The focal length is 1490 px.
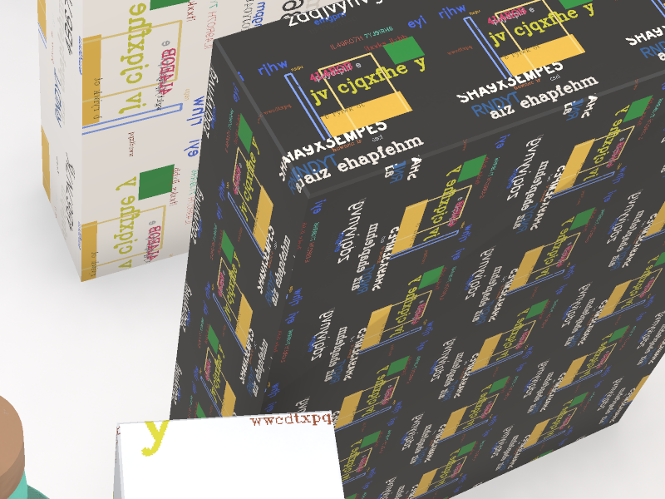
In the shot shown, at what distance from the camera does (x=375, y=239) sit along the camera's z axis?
41.6 cm

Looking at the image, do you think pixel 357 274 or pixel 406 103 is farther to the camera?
pixel 357 274

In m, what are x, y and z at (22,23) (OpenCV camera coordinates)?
(-0.161, -0.118, 0.779)

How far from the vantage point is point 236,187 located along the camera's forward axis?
1.398 ft

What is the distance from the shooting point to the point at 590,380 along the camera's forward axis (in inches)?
24.56

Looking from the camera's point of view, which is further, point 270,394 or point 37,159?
point 37,159

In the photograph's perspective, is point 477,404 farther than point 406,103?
Yes

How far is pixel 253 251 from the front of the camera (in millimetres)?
431

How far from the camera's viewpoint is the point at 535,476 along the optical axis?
67.8 cm

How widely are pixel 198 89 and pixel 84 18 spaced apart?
7.6cm

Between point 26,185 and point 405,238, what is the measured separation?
0.346 metres

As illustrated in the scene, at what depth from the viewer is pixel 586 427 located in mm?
679

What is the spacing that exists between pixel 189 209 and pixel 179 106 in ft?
0.264

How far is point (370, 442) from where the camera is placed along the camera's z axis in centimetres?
55.2

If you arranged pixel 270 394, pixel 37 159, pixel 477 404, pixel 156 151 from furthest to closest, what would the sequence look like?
pixel 37 159
pixel 156 151
pixel 477 404
pixel 270 394

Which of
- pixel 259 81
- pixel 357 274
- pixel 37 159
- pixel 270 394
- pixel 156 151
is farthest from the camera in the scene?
pixel 37 159

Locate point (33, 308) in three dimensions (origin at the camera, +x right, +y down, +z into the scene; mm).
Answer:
(-138, 27, 689)

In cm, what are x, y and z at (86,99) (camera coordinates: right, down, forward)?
(-9.6, -5.9, 58.7)

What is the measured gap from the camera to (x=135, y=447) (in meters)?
0.431

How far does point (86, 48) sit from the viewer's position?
0.561 m

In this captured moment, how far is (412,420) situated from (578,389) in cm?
10.1

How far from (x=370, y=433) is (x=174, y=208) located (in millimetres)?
181

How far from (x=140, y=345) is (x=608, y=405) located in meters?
0.214
